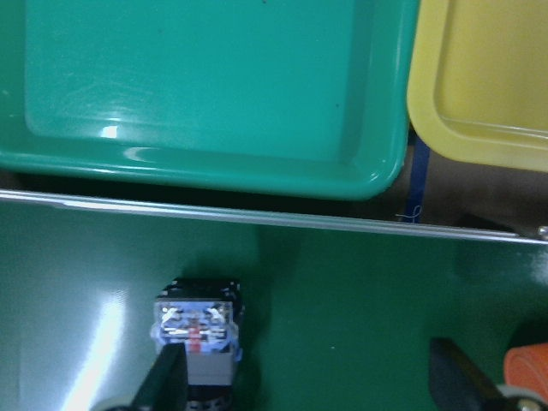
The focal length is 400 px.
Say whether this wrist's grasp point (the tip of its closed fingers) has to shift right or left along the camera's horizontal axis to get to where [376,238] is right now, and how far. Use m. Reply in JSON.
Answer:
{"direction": "right", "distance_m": 0.036}

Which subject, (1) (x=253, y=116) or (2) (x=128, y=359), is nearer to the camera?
(2) (x=128, y=359)

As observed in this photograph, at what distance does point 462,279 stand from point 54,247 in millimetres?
202

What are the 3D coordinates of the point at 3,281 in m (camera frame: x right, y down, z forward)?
(-0.138, 0.039, 0.202)

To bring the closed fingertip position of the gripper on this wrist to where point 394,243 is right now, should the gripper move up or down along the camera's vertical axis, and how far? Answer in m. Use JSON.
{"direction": "up", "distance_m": 0.039}

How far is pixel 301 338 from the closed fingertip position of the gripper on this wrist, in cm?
4.4

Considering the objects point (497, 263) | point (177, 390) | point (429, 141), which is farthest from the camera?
point (429, 141)

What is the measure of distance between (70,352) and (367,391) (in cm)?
15.6

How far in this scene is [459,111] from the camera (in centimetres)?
24.3

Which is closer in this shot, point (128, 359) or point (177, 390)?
point (177, 390)

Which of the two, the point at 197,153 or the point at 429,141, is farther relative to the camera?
the point at 197,153

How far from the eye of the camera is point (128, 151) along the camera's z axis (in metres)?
0.244

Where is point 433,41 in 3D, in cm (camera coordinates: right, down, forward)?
(8.4, -8.7, 21.1)

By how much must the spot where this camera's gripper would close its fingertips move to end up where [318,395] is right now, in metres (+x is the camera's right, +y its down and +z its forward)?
(0.010, 0.041, 0.047)

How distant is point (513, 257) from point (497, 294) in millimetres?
20

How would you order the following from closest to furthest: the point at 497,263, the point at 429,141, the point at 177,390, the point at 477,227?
1. the point at 177,390
2. the point at 497,263
3. the point at 429,141
4. the point at 477,227

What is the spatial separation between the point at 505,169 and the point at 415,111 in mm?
82

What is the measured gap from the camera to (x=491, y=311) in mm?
200

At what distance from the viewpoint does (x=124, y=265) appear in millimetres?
201

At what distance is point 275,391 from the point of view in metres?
0.209

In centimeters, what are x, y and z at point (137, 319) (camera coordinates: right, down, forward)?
(-7.1, 5.9, 20.6)

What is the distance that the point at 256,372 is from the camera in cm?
20.8

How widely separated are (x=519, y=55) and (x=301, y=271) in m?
0.186

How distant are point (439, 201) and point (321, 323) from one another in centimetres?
11.5

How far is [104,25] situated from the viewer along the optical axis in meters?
0.239

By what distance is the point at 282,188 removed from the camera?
0.228 metres

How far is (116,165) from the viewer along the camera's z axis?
0.227 meters
